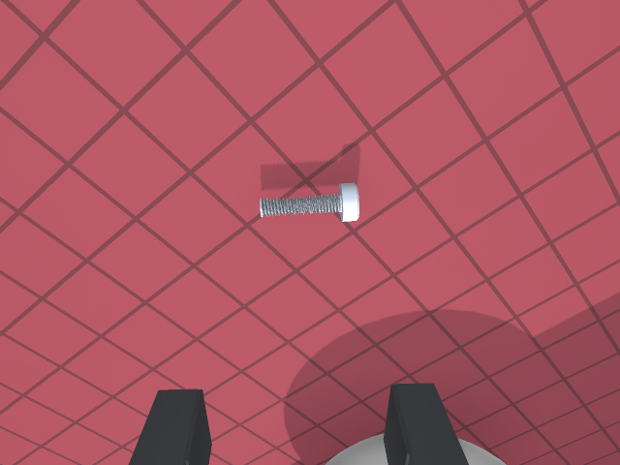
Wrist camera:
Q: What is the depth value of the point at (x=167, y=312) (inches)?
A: Approximately 8.7 in
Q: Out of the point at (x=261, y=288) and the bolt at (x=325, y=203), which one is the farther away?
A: The point at (x=261, y=288)
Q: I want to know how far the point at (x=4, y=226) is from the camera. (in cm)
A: Approximately 18.9 cm
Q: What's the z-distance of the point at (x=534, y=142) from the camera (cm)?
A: Approximately 18.3 cm
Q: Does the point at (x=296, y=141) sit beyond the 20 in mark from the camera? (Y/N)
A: N
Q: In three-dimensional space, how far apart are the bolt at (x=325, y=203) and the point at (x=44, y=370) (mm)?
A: Approximately 173 mm
